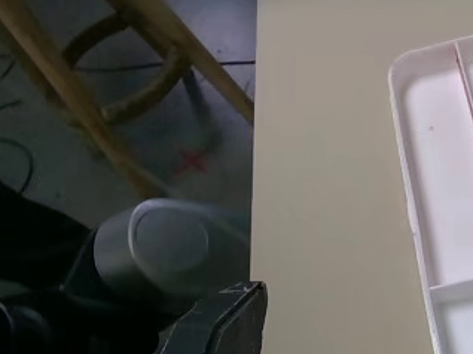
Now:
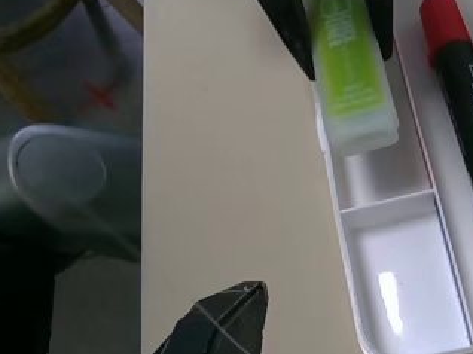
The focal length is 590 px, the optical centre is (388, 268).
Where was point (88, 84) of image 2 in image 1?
[184, 150]
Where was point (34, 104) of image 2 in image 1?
[137, 170]
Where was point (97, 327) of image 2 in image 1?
out of view
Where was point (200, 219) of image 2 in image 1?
[301, 292]
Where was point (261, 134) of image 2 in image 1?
[356, 216]
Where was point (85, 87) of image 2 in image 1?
[181, 153]
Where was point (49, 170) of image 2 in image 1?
[161, 239]
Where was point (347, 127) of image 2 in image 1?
moved
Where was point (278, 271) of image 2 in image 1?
[372, 342]
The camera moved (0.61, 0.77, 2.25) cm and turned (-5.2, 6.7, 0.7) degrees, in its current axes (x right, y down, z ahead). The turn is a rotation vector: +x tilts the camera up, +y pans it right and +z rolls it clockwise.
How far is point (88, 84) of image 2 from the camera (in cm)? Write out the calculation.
In image 1: (184, 150)
Lens distortion: small
Without the rotation = (184, 150) rotated by (5.2, -6.7, -0.7) degrees = (95, 89)
Parallax in x = 95 - 88 = 7 px, too small to triangulate
Estimated depth ≈ 124.9 cm
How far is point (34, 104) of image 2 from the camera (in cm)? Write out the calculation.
In image 1: (137, 170)
Lens distortion: small
Without the rotation = (137, 170) rotated by (5.2, -6.7, -0.7) degrees = (43, 110)
Parallax in x = 43 - 34 = 9 px, too small to triangulate
Estimated depth ≈ 112.0 cm
